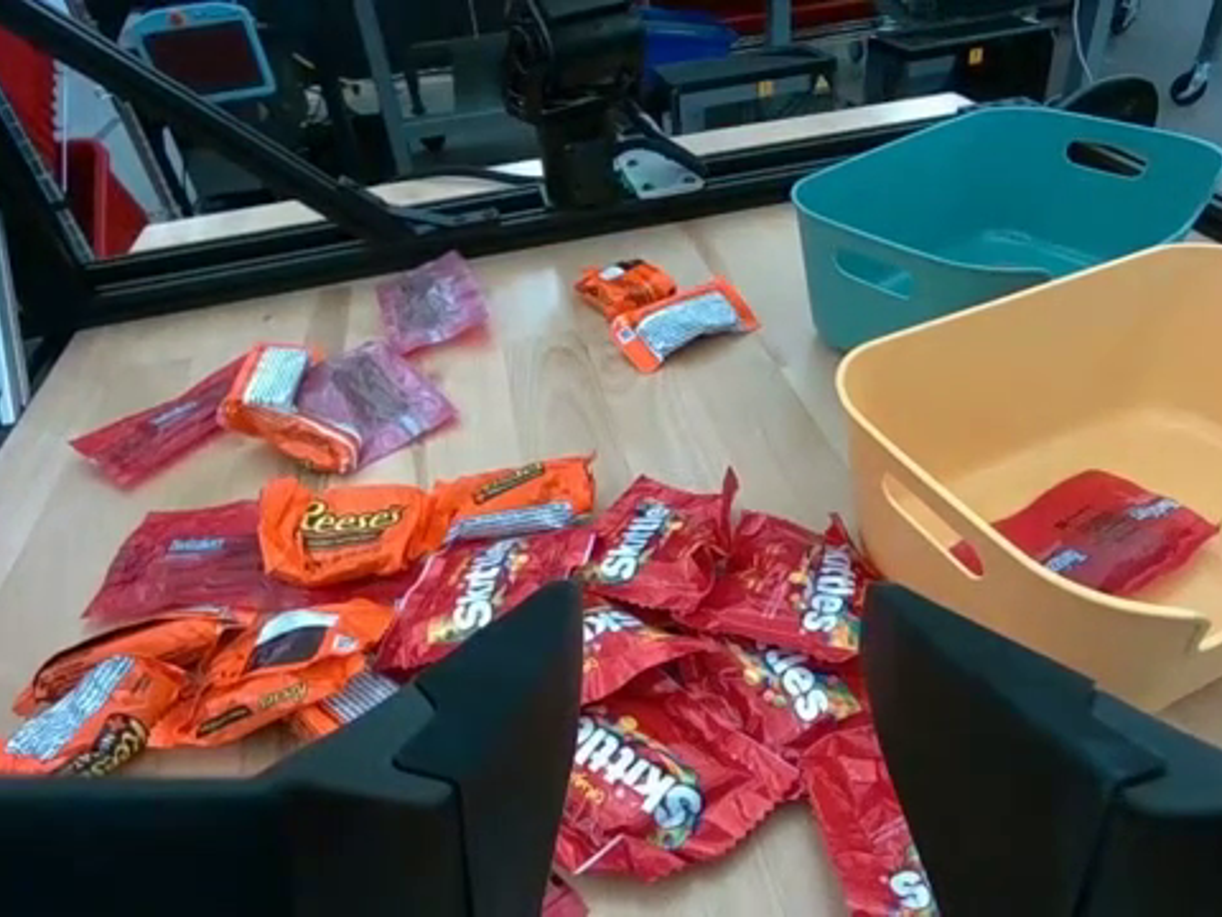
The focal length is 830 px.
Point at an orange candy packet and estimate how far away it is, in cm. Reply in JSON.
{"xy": [342, 533], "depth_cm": 34.3}
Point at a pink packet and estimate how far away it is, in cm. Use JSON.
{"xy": [431, 304], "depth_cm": 53.0}
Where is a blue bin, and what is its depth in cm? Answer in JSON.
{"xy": [963, 215], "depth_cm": 52.0}
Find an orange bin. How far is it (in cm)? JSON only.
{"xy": [1200, 370], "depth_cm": 35.7}
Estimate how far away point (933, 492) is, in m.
0.243
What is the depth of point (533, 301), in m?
0.526
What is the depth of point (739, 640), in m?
0.282
